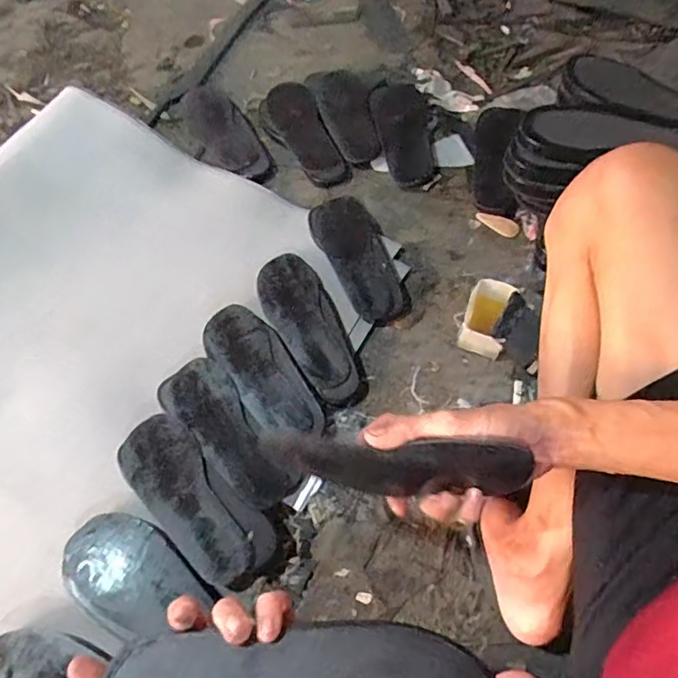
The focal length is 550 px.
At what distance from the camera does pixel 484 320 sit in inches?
29.72

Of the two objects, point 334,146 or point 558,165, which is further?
point 334,146

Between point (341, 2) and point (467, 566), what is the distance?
116.7cm

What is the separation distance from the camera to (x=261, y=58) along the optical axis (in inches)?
44.84

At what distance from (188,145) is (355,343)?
51.9 centimetres

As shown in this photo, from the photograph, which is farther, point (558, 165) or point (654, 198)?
point (558, 165)

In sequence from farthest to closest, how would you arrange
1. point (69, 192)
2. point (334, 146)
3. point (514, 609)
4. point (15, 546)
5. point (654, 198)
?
point (334, 146) > point (69, 192) > point (15, 546) > point (514, 609) > point (654, 198)

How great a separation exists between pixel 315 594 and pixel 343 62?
98.1 cm

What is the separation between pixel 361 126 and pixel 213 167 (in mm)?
279

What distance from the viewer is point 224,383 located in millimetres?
755

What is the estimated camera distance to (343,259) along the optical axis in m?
0.852

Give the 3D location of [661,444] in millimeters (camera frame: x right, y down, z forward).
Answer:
(242, 79, 409)

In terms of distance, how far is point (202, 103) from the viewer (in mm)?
1073

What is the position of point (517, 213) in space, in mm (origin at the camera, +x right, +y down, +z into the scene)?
(296, -209, 906)

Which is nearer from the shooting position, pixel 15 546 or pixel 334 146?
pixel 15 546

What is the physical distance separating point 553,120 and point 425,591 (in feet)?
1.995

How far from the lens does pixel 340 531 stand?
67.7 cm

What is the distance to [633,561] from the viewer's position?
47.5cm

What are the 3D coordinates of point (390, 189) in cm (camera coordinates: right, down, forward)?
(9.1, -26.4, 96.4)

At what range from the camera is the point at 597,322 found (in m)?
0.492

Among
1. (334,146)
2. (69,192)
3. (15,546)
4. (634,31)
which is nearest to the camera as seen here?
(15,546)

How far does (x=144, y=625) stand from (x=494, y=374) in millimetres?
545

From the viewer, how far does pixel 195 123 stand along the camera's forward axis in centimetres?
104.1
